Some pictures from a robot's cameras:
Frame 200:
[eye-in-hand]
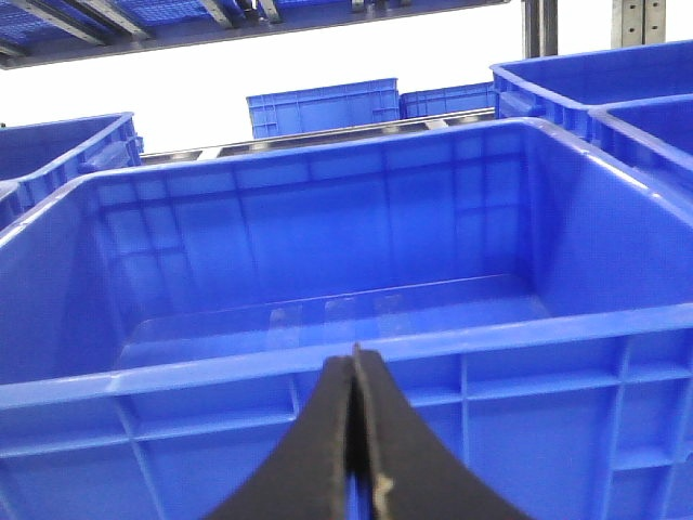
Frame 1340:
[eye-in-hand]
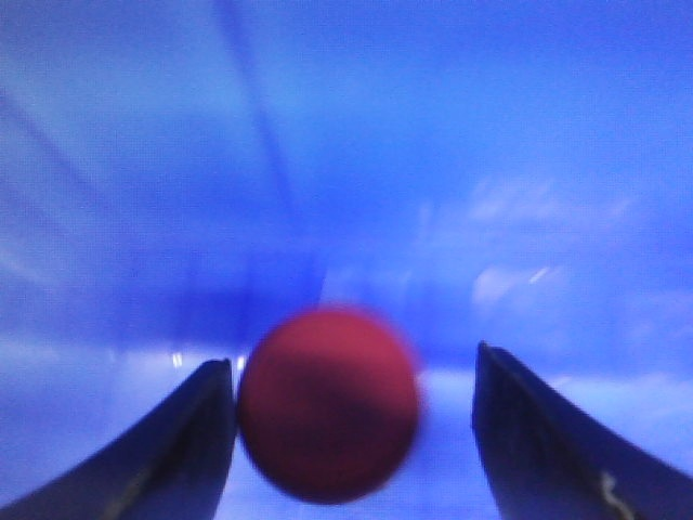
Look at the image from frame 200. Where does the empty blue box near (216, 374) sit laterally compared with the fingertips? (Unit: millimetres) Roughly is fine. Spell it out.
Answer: Left by fifty-three millimetres
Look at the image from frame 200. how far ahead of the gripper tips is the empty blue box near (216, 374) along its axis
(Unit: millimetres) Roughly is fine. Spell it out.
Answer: Eighty millimetres
